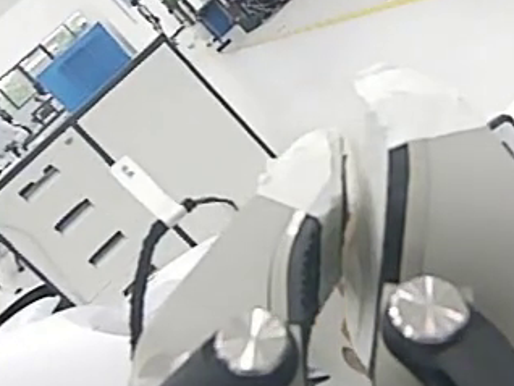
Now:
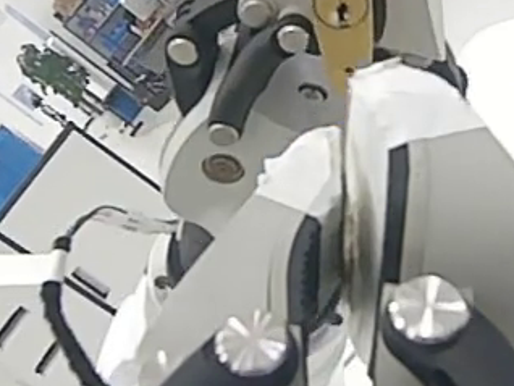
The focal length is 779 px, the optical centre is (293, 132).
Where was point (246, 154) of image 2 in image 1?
moved
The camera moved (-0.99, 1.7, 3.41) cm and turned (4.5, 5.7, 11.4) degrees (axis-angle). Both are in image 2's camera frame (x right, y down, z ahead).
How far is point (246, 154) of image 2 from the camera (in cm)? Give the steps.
Same point in image 1: it moved, so can't triangulate
Estimated depth ≈ 21.4 cm
